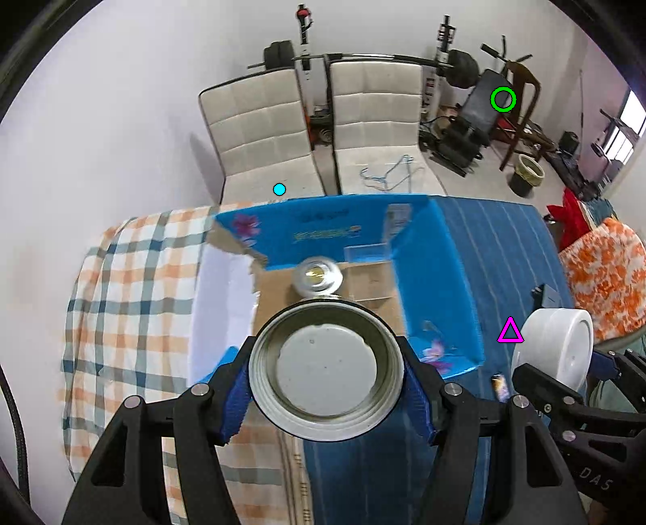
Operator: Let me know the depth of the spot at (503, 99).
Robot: 106.2 cm, roughly.
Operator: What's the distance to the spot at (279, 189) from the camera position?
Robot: Approximately 91.4 cm.
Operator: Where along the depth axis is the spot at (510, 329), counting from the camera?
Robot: That's 34.0 cm.
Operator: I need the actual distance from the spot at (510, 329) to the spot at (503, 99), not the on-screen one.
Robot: Around 177.3 cm.
